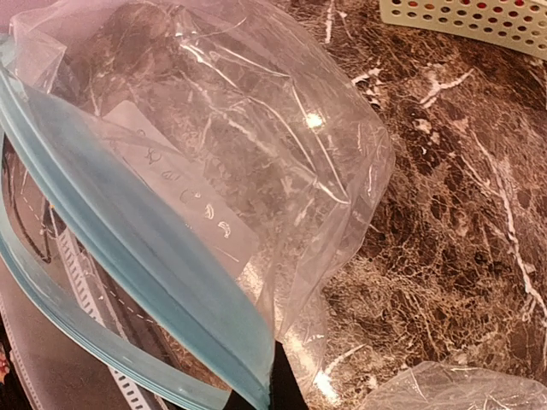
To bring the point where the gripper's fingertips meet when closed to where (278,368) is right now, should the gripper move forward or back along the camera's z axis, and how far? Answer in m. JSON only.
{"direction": "back", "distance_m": 0.019}

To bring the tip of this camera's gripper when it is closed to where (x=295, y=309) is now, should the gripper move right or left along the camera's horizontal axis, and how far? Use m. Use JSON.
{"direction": "right", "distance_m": 0.024}

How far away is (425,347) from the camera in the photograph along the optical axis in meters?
0.199

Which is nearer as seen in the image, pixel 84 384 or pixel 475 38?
pixel 475 38

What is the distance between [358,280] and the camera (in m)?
0.226

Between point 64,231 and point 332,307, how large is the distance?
14.99 inches

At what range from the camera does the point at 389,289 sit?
0.710 ft

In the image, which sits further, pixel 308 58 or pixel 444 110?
pixel 308 58

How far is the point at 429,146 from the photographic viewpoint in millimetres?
215

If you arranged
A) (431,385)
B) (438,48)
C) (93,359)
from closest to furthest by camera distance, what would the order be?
(431,385), (438,48), (93,359)

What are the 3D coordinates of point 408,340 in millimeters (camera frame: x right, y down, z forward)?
(118, 111, 205)

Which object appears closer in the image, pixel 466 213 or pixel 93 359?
pixel 466 213

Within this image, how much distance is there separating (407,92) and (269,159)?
5.43 inches

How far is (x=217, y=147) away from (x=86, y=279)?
27.3 cm

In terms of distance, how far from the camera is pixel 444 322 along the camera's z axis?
0.644 ft

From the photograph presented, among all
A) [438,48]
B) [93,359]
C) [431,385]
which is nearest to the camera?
[431,385]

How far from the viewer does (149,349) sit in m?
0.291

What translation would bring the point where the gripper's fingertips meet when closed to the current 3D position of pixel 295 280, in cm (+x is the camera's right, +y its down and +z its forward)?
(2.2, 0.6, 12.6)

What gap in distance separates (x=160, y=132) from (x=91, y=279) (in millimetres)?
233

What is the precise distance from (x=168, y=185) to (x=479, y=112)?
10.79 inches

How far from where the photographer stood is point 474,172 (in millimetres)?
199

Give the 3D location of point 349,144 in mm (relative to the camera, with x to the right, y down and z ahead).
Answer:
(65, -47, 216)

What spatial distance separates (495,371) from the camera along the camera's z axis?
17.1 cm

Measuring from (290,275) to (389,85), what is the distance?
0.606 ft

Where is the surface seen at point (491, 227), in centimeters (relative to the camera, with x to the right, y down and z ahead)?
(18.5, 1.8, 19.0)

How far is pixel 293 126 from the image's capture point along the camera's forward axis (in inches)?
8.64

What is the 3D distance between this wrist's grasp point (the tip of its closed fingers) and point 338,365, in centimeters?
16.7
